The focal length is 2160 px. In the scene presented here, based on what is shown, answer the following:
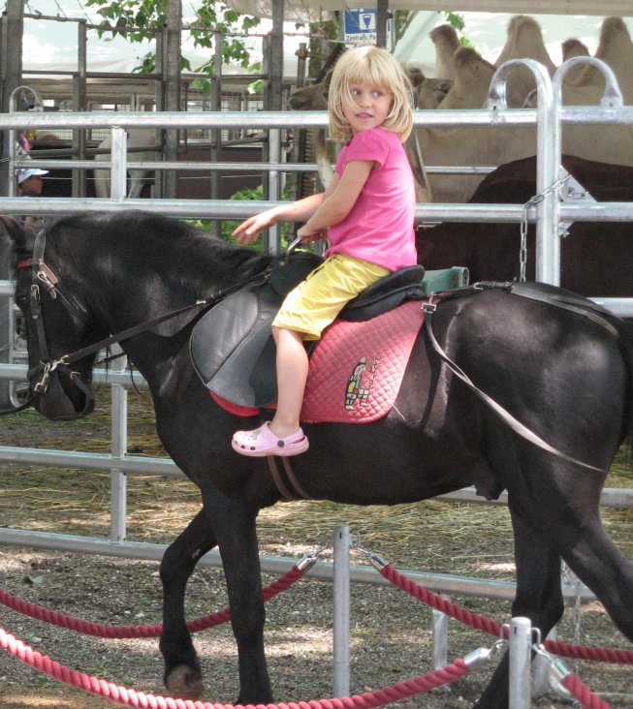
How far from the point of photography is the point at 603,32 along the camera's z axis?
18.9 meters

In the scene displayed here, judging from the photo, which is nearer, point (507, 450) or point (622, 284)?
point (507, 450)

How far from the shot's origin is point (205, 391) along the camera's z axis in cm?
657

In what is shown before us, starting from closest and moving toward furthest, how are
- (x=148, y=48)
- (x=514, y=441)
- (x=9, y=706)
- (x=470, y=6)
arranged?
(x=514, y=441) < (x=9, y=706) < (x=470, y=6) < (x=148, y=48)

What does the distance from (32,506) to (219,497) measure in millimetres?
6439

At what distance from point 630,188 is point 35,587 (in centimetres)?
523

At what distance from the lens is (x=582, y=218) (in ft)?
24.3

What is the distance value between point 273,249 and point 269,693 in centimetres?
1176

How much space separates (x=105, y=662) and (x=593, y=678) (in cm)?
183

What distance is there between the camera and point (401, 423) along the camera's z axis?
603cm

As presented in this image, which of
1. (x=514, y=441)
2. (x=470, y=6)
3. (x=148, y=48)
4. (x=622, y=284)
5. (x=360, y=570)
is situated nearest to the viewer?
(x=514, y=441)

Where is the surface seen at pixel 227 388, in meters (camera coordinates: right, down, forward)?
(-0.26, 0.10, 6.25)

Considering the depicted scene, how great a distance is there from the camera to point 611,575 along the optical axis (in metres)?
5.61

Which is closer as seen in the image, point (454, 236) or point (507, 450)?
point (507, 450)

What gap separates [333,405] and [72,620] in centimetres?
212

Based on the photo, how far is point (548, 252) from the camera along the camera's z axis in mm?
7418

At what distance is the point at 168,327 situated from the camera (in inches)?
273

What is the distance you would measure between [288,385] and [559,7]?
11116 millimetres

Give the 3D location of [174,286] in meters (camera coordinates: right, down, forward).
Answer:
(-0.46, -0.22, 6.98)

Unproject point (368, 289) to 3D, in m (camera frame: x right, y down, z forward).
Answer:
(0.15, -0.19, 6.25)

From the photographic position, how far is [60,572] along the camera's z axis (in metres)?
10.5

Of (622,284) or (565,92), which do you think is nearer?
(622,284)

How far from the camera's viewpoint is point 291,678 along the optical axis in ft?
25.5
